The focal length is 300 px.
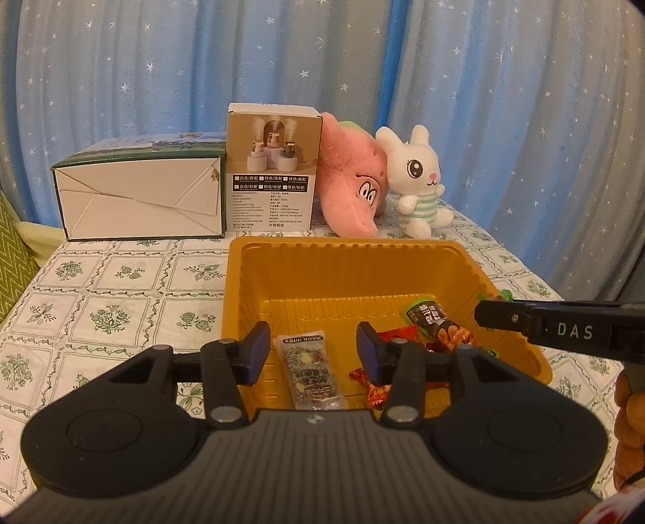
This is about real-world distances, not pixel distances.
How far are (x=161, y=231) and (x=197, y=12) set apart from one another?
1.875 ft

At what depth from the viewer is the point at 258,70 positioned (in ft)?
1.95

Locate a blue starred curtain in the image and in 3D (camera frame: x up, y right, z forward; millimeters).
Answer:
[161,65], at (466, -377, 559)

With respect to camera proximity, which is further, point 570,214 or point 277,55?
point 570,214

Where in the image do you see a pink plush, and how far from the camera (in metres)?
[350, 189], 0.458 metres

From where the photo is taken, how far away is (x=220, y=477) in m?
0.04

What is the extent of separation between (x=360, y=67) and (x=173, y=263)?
0.52 meters

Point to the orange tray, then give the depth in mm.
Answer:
[346, 251], 321 mm

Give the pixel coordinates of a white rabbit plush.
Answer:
(419, 181)

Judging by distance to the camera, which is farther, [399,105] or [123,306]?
[399,105]

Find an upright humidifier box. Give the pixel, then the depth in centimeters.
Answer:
[272, 169], 41.8 centimeters

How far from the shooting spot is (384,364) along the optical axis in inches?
3.82

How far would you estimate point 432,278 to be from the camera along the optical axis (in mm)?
356

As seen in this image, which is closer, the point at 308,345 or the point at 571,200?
the point at 308,345

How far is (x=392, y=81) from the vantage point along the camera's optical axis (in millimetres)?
566

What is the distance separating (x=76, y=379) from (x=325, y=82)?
681mm

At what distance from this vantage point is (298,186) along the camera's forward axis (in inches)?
17.35

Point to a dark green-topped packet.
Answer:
(437, 324)

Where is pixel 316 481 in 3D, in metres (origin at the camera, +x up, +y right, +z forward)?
(-0.039, 0.000, 0.041)

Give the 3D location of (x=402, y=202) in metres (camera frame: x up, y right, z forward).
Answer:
(0.085, 0.141, 0.468)

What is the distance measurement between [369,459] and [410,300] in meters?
0.33

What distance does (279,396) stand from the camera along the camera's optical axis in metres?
0.23

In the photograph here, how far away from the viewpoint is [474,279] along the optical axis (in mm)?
305
